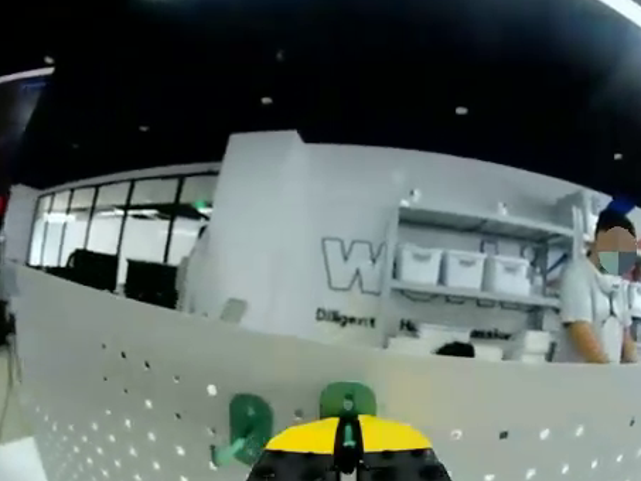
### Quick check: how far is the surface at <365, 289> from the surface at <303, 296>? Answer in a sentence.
I get 0.56 m.

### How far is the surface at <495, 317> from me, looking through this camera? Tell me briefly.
About 2.25 m from the camera.

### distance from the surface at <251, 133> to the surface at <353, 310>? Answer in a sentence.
I'd say 2.00 m.

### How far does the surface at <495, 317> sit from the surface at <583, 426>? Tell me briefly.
~2.63 m

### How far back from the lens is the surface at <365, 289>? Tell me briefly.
2.57 m, roughly.

